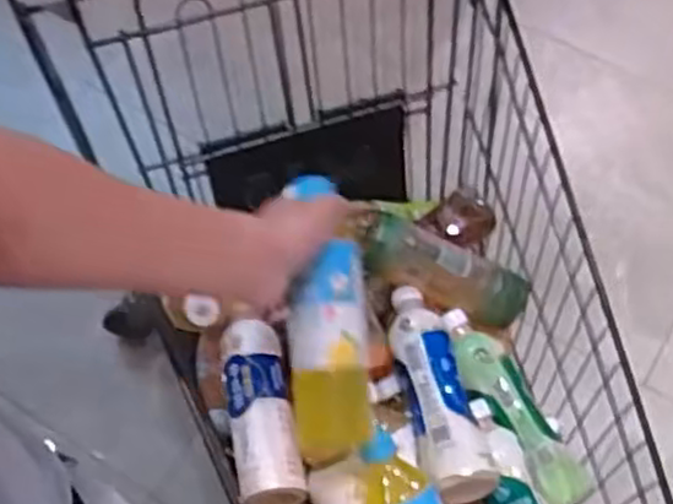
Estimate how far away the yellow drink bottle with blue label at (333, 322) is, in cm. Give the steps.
Edge pixels: (322, 176), (329, 465)
Physical span: about 23.9 cm
Span in the image = sqrt((329 - 322)^2 + (465 - 176)^2) = 289 px
Focal length: about 850 px
Distance from the camera = focal length * physical span / span in the image = 850 * 23.9 / 289 = 70.3 cm
